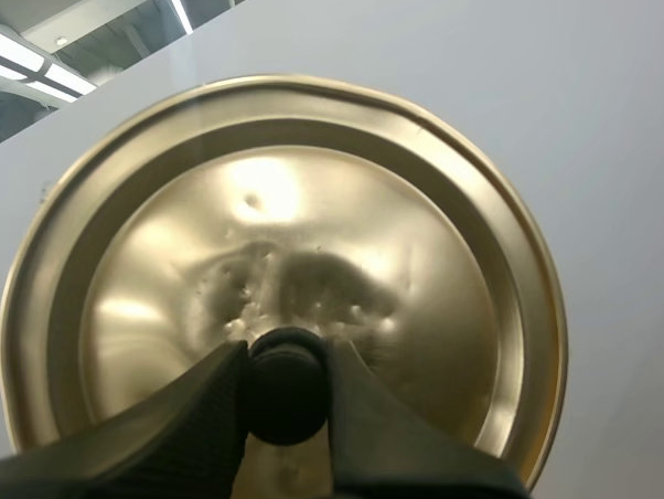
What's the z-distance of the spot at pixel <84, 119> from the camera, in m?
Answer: It's about 0.39 m away.
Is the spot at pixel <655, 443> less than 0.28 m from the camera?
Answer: No
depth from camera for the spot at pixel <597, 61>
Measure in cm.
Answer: About 40 cm from the camera.
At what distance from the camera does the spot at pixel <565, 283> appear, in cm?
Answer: The spot at pixel <565, 283> sits about 42 cm away.
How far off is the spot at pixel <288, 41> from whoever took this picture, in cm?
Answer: The spot at pixel <288, 41> sits about 39 cm away.
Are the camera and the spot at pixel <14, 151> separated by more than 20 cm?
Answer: Yes
